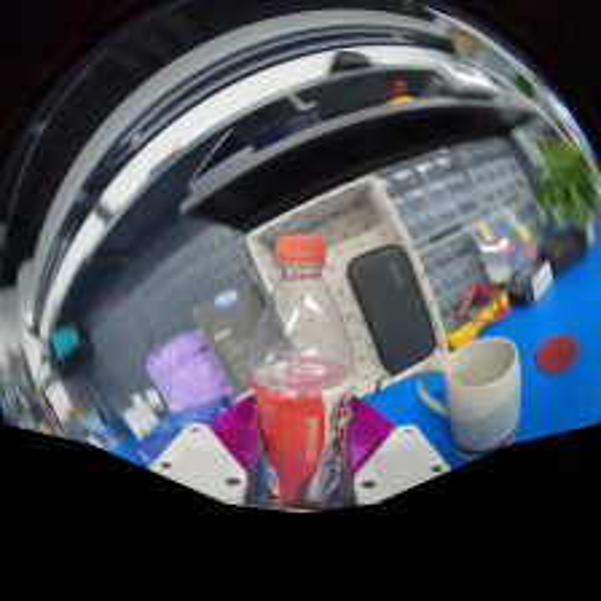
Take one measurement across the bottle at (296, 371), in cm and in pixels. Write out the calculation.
Real span ≈ 4.7 cm
Edge pixels: (250, 371), (350, 371)
Apparent span = 350 - 250 = 100 px
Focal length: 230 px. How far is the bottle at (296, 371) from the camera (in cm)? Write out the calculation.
Depth = focal length * real span / apparent span = 230 * 4.7 / 100 = 10.8 cm
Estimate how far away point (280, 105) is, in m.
0.425
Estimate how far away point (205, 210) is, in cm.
39.5
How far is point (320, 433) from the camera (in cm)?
10.0
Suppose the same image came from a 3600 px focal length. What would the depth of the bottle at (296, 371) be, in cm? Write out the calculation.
Depth = focal length * real span / apparent span = 3600 * 4.7 / 100 = 169.2 cm
